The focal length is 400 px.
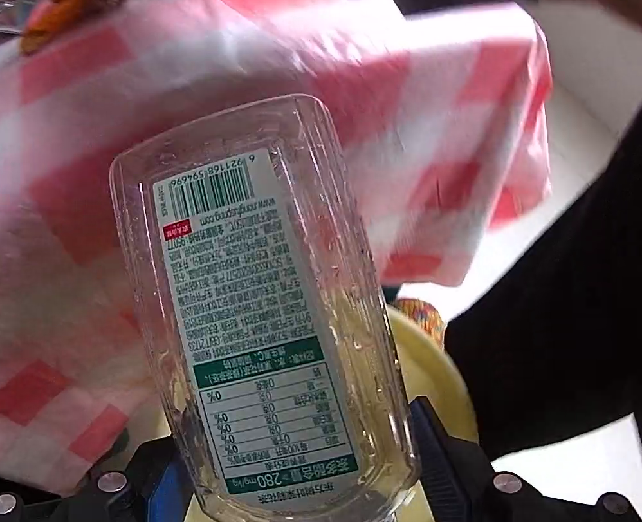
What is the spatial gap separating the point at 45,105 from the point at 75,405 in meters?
0.208

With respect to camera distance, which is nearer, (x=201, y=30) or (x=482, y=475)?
(x=482, y=475)

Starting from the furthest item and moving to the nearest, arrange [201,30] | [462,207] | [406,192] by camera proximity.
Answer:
[462,207] → [406,192] → [201,30]

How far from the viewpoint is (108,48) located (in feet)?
0.486

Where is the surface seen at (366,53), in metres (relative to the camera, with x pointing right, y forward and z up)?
(0.020, 0.154, 0.090)

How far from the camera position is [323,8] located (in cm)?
17.4

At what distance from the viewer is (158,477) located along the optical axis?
7.7 centimetres

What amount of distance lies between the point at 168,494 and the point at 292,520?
1.23 inches

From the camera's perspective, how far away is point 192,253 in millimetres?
93

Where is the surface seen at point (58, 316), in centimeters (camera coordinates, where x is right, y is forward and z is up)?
(-12.6, 15.9, -2.4)

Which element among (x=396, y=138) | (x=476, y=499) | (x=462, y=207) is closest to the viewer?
(x=476, y=499)

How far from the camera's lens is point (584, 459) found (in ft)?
1.607

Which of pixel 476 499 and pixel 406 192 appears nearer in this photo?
pixel 476 499

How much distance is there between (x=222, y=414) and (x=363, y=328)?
0.040 metres

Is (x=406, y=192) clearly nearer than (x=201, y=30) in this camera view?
No

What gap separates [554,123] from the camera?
89.8 cm

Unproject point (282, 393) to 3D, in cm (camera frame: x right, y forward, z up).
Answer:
(-0.9, 8.6, -3.0)

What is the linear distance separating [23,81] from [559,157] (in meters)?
1.016

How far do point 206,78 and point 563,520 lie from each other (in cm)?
17.2

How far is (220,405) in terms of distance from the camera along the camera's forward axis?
0.086 m

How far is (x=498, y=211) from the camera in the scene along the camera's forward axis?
0.361 m

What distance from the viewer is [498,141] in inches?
10.72

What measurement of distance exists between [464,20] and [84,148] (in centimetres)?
20.4
